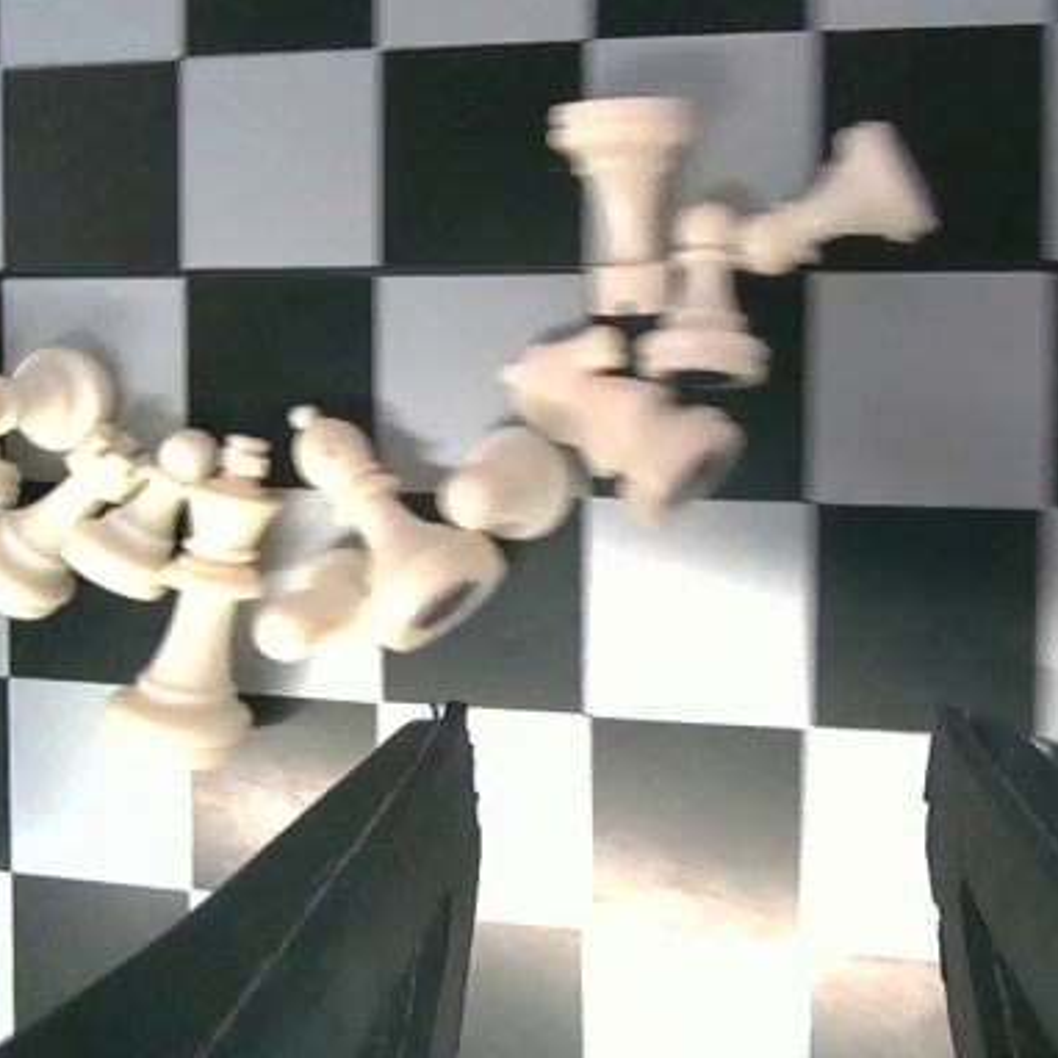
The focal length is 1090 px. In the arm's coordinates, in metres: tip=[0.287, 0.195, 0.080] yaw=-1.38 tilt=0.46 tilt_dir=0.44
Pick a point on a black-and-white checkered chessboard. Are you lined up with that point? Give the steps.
Black-and-white checkered chessboard: pixel (192, 48)
Going straight down, the gripper lands at: (747, 630)
Error right in the picture ~ -0.082 m
Error up in the picture ~ 0.085 m
Picture right, in the arm's axes = (cos(yaw), sin(yaw)) = (cos(-1.38), sin(-1.38)) = (0.190, -0.982)
Picture up, in the arm's axes = (-sin(yaw), cos(yaw)) = (0.982, 0.190)
Move = error right * picture right + error up * picture up = -0.082 * (0.190, -0.982) + 0.085 * (0.982, 0.190) = (0.068, 0.097) m
New position = tip + move = (0.287, 0.195) + (0.068, 0.097) = (0.355, 0.292) m
Length of the move = sqrt(0.068**2 + 0.097**2) = 0.118 m
Lined up (within 0.02 m)? 0.118 >= 0.02, so no
